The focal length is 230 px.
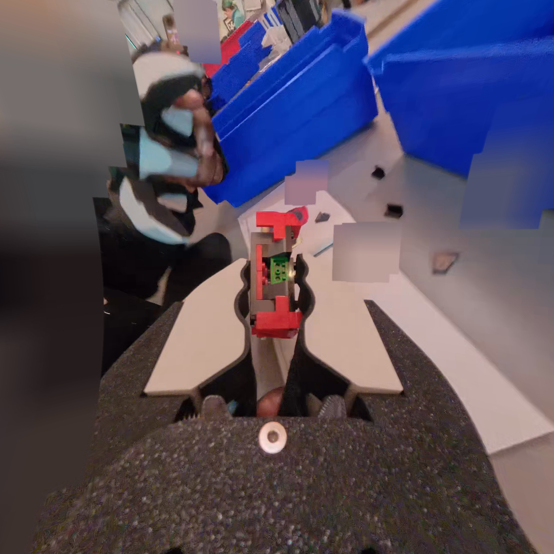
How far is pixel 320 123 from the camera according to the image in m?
0.327

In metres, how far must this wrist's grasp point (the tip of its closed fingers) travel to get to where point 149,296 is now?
0.338

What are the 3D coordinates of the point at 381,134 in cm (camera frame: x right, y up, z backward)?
(13.4, 18.1, -29.6)

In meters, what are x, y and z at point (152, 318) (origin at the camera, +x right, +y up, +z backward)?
(-0.186, -0.062, -0.348)

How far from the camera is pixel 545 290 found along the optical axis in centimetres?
13.0

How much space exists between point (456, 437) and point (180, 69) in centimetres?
19.5

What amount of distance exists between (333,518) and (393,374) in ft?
0.123

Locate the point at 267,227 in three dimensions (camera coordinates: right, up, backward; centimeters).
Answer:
(-0.6, 2.8, -13.4)

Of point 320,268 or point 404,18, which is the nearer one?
point 320,268

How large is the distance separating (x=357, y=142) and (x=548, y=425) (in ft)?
1.078

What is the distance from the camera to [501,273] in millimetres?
146

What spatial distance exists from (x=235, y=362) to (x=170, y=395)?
19mm

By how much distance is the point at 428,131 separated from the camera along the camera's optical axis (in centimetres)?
20.1

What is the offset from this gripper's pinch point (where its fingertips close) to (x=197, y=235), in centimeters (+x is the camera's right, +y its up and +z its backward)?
(-15.2, 7.1, -30.5)

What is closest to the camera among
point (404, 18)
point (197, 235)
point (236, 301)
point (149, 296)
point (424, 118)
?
point (236, 301)

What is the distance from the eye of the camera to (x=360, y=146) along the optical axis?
31.0cm

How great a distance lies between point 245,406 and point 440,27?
1.225ft

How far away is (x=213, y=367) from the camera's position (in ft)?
0.224

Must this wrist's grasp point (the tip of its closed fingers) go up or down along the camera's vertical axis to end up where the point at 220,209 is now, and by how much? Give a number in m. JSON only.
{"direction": "up", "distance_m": 0.121}

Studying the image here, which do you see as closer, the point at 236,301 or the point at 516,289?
the point at 236,301

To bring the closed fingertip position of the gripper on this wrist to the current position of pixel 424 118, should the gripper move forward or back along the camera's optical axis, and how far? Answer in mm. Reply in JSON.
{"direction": "forward", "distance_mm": 50}

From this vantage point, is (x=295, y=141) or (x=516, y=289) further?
(x=295, y=141)

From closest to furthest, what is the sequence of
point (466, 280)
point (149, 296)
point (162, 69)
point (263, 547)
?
1. point (263, 547)
2. point (162, 69)
3. point (466, 280)
4. point (149, 296)

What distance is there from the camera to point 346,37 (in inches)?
13.34

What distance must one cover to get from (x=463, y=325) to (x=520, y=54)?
137 millimetres

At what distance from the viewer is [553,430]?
10.3 cm

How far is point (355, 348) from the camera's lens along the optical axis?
0.074 m
